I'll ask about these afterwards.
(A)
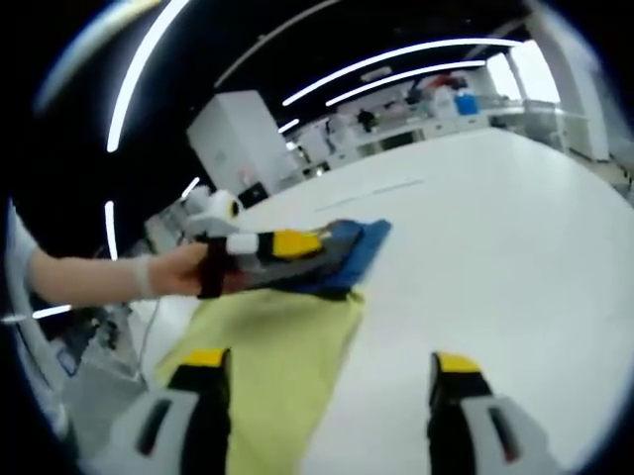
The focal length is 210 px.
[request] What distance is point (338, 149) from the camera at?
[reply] It's 227.3 centimeters away.
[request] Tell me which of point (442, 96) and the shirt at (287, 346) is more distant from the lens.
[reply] Point (442, 96) is more distant.
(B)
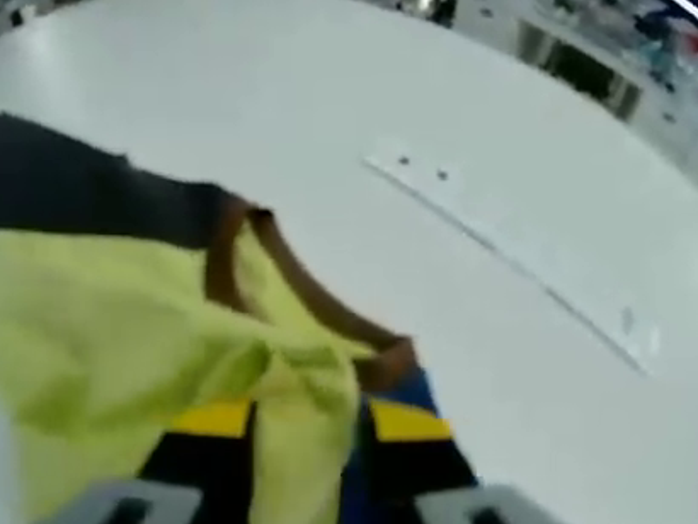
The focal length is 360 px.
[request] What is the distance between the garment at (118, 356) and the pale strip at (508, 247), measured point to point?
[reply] Estimated: 26.4 centimeters.
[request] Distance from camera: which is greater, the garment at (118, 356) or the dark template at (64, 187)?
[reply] Probably the dark template.
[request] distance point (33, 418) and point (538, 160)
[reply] Roughly 47.3 centimeters.
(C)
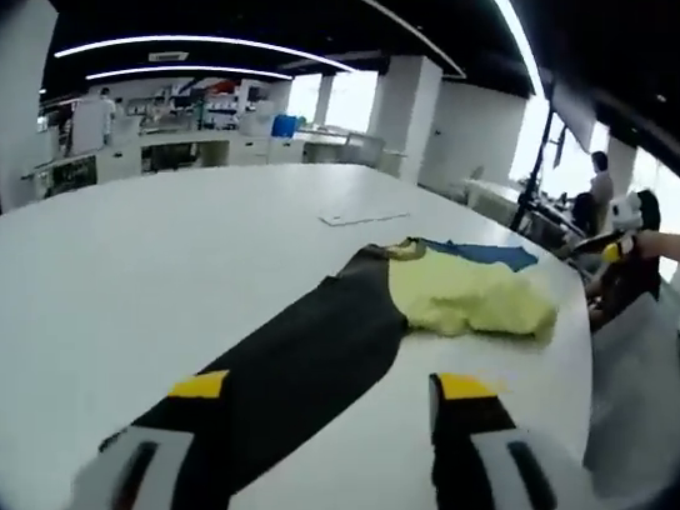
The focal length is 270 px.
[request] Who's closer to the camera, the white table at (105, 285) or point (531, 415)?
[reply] That's point (531, 415).
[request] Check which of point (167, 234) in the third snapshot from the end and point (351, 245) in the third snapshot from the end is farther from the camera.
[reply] Point (167, 234) in the third snapshot from the end.
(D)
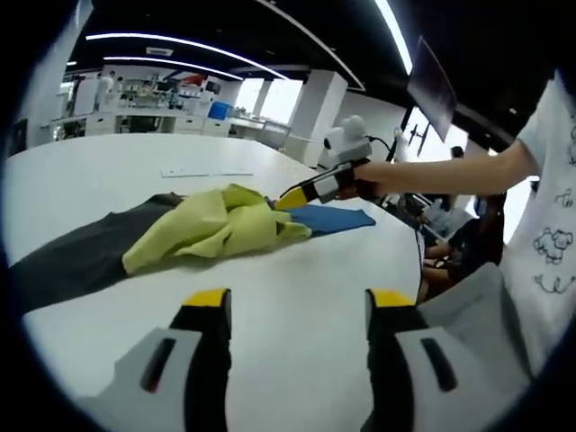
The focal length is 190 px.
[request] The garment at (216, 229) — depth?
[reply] The camera is 24.1 centimeters from the garment at (216, 229).
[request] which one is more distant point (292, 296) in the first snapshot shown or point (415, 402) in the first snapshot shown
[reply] point (292, 296) in the first snapshot shown
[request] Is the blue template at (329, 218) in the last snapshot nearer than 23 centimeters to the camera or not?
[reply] No
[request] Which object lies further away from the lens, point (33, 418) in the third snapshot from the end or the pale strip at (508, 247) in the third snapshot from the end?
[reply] Farther: the pale strip at (508, 247) in the third snapshot from the end
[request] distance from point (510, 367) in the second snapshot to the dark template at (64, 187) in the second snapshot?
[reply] About 35.9 centimeters, straight-line.
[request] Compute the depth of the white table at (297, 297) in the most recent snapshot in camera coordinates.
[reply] Close to 22.9 centimeters.
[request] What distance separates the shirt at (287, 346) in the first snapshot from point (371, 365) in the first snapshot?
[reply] Somewhere around 9.2 centimeters.
